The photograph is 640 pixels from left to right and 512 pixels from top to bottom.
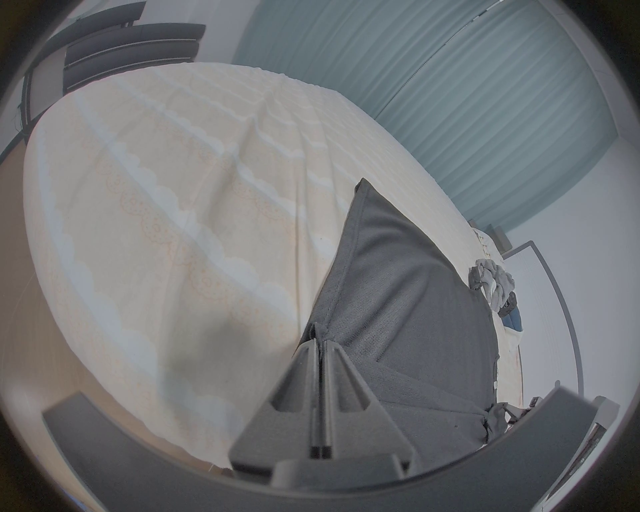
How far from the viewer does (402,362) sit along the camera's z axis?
132mm

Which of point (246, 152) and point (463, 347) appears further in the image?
point (463, 347)

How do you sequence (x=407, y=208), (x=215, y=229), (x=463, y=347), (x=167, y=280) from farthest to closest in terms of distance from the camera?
(x=407, y=208) → (x=463, y=347) → (x=215, y=229) → (x=167, y=280)

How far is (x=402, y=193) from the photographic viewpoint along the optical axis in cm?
36.0

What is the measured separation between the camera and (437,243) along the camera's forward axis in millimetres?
345

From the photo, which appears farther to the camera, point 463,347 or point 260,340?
point 463,347

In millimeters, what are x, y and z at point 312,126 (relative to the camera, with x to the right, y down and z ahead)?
(-12, -239, 275)

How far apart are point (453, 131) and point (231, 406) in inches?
70.86

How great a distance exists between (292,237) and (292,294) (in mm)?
47

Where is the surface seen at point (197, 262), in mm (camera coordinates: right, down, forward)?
(-73, 4, 92)

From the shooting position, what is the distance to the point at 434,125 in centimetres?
101.3

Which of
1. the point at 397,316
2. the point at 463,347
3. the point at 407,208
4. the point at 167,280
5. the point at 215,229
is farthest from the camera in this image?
the point at 407,208

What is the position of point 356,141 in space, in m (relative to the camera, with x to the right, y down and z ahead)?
(0.093, -0.286, 0.379)

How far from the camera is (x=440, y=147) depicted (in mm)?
1104

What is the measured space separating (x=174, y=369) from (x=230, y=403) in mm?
35

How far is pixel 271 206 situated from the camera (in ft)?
0.47

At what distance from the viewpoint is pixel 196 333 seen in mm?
77

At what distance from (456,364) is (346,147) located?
1.394ft

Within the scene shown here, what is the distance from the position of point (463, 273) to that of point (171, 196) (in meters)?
0.58

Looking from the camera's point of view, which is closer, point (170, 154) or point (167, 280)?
point (167, 280)

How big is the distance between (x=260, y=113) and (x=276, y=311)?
280mm

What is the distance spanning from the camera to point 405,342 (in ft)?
0.48

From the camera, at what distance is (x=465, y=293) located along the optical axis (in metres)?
0.31
